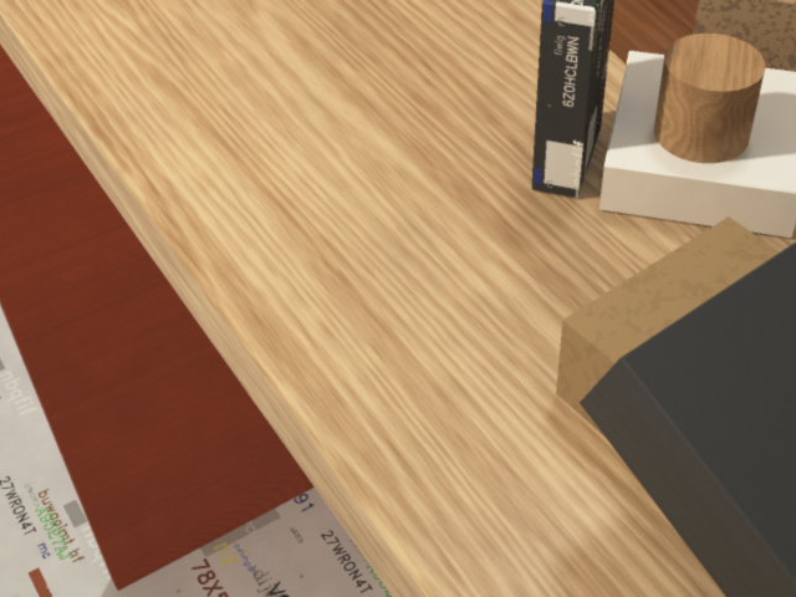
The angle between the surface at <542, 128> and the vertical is 0°.
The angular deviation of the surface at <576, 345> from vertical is 0°.
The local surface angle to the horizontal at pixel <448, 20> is 0°.
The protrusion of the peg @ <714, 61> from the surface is 1.1 inches.
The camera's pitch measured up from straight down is 44°.
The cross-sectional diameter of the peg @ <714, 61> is 1.2 inches.
